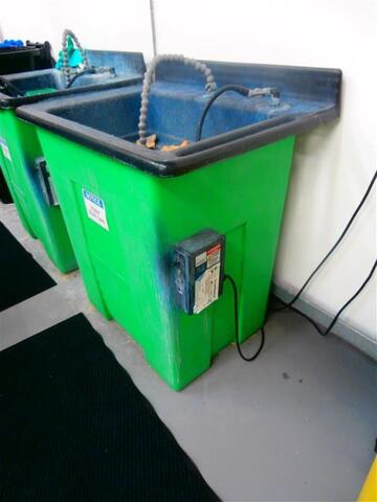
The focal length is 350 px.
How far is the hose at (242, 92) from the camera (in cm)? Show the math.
Opposite edges: (196, 131), (279, 92)
True span ≈ 33.8 cm
Apparent span = √((279 − 196)² + (131 − 92)²) = 92 px
Distance from the camera = focal length × true span / apparent span = 350 × 33.8 / 92 = 128.6 cm
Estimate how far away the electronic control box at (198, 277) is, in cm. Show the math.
Opposite edges: (198, 232), (197, 314)
True span ≈ 25.3 cm
Apparent span = √((198 − 197)² + (314 − 232)²) = 82 px
Distance from the camera = focal length × true span / apparent span = 350 × 25.3 / 82 = 108.0 cm
